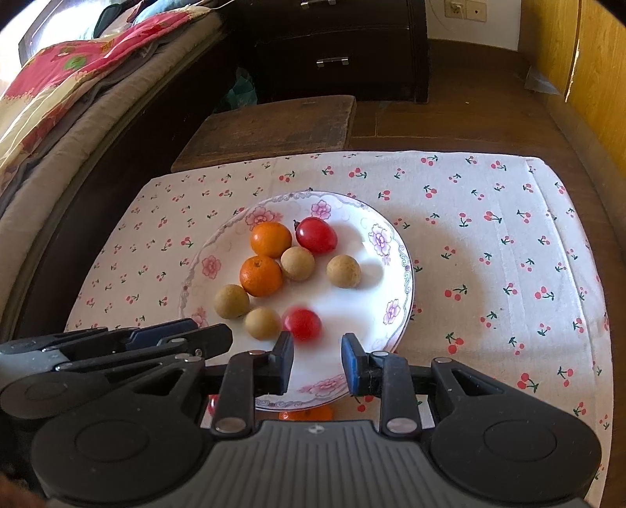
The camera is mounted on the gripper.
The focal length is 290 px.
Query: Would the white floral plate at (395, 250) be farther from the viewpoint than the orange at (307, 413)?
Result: yes
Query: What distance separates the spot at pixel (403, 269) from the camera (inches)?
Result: It's 7.7 inches away.
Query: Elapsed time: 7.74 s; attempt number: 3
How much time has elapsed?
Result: 7.74 s
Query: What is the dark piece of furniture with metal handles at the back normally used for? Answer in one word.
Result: Storage
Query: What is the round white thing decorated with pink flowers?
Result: It is a plate.
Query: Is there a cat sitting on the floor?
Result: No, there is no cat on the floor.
